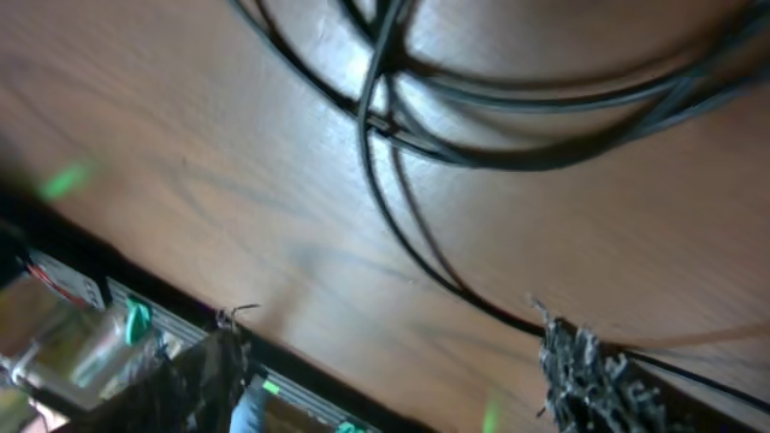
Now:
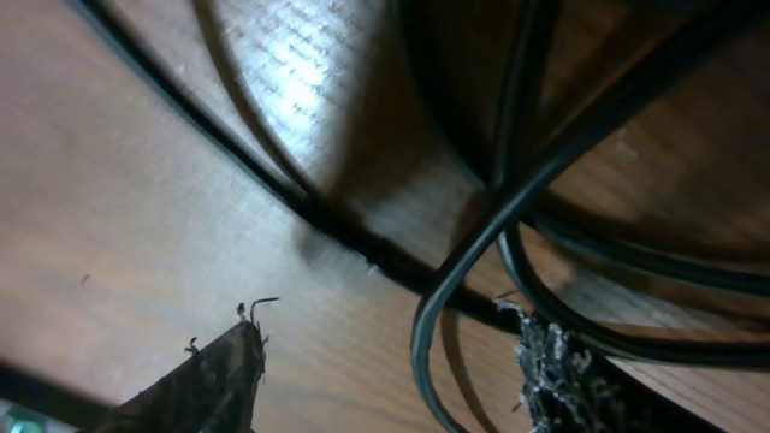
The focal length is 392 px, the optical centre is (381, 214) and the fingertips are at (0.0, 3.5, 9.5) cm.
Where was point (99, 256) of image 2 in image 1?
[193, 140]
